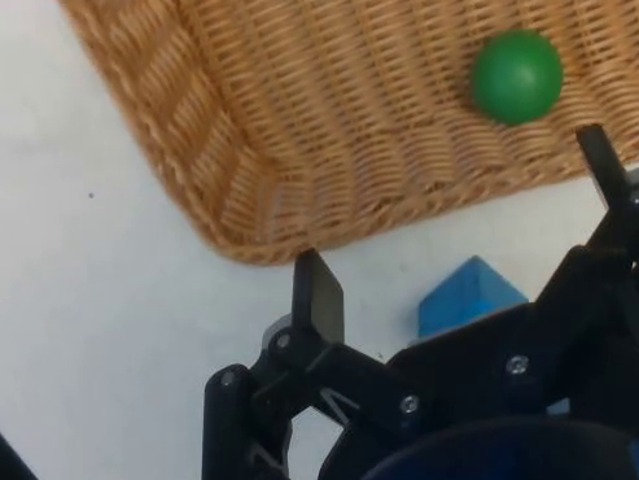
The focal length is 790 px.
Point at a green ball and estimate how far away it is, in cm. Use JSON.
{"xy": [517, 69], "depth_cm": 36.4}
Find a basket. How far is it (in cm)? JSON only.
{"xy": [305, 120], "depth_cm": 41.7}
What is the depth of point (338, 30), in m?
0.390
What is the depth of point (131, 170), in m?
0.453
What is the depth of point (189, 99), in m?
0.396
